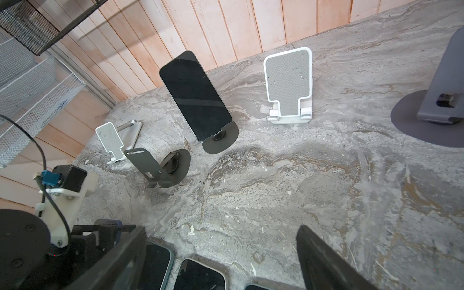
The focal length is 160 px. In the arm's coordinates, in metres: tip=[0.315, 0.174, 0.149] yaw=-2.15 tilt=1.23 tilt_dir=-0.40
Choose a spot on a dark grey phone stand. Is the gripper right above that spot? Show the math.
Dark grey phone stand: at (174, 160)
Going straight down, the gripper lands at: (269, 263)
Gap right in the picture ≈ -0.162 m
Gap up in the picture ≈ 0.177 m
Picture right, in the arm's axes = (cos(yaw), sin(yaw)) = (cos(-2.15), sin(-2.15)) = (-0.547, -0.837)
Picture up, in the arm's axes = (-sin(yaw), cos(yaw)) = (0.837, -0.547)
Move = gap right × picture right + gap up × picture up = -0.162 × (-0.547, -0.837) + 0.177 × (0.837, -0.547) = (0.237, 0.039) m
Goal = tip + move = (0.315, 0.174) + (0.237, 0.039) = (0.552, 0.213) m
Length of the move = √(0.237² + 0.039²) = 0.240 m
Lined up (within 0.02 m)? 0.240 ≥ 0.02, so no
